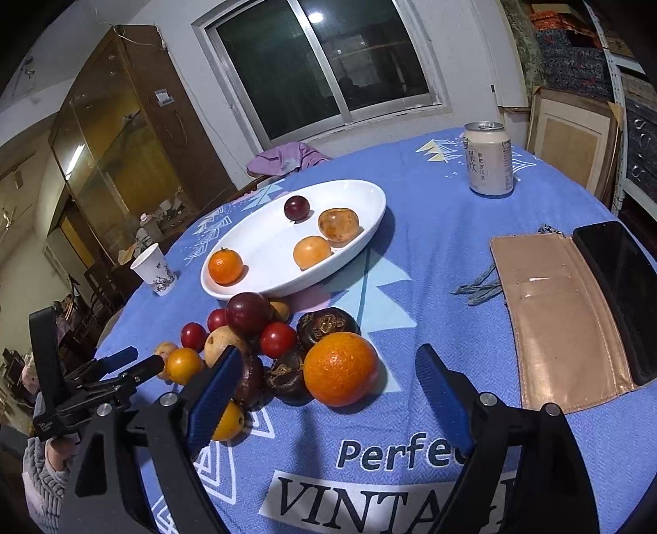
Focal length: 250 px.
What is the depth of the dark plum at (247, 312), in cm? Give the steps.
True size ~ 3.6 cm
Endpoints: (235, 296), (262, 331)
Size in the image = sqrt((262 - 235)**2 + (331 - 296)**2) = 44 px
Distance = focal length * true size / size in the image = 250 * 3.6 / 44 = 20.5 cm
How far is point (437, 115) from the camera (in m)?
1.063
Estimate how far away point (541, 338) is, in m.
0.122
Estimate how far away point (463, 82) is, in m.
0.888
